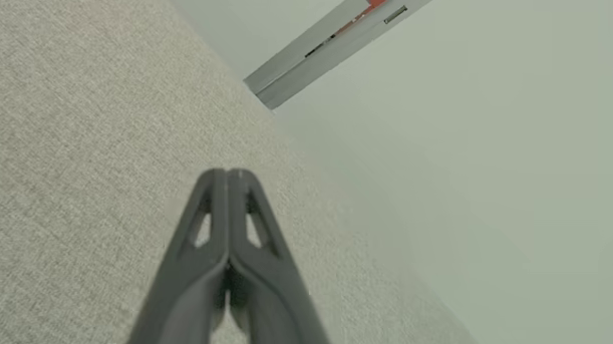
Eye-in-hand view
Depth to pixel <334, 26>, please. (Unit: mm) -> About 743 mm
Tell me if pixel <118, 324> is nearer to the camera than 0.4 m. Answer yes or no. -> Yes
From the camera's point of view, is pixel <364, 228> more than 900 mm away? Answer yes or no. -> No
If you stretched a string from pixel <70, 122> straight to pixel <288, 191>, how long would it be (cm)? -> About 19.4 cm
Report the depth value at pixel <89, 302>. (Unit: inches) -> About 7.3 in
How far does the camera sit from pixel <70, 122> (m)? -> About 0.223 m
